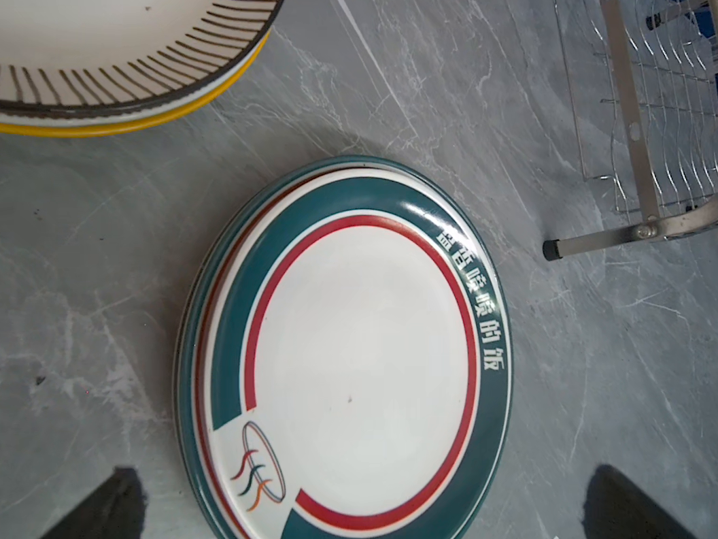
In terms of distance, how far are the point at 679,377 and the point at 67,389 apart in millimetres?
552

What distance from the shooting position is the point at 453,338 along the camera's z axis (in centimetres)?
26.4

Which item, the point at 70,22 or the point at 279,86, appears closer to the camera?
the point at 70,22

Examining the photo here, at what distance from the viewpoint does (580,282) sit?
0.40 m

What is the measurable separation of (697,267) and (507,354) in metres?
0.43

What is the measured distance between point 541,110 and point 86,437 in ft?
1.28

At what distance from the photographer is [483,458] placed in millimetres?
261

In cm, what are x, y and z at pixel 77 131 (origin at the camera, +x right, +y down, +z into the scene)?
(-9.7, -4.5, 15.7)

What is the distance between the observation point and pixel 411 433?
24.0 centimetres

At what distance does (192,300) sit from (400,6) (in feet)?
0.78

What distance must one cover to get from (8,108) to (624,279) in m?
0.48

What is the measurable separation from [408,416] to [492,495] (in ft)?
0.39

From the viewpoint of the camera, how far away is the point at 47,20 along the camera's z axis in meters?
0.17

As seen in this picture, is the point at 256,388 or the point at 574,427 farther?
the point at 574,427

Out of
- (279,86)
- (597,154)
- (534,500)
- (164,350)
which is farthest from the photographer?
(597,154)

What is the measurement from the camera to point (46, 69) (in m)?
0.16

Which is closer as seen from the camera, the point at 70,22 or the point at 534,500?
the point at 70,22

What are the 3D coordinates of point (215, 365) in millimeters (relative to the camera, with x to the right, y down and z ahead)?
(-56, 34, 184)

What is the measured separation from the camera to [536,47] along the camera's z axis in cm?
39.9

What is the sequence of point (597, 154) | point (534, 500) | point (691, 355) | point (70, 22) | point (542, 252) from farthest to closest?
point (691, 355) → point (597, 154) → point (542, 252) → point (534, 500) → point (70, 22)

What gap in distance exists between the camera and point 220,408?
0.18 metres

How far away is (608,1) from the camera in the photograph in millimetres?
310

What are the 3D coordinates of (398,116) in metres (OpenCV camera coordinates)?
(0.026, -0.095, 0.295)
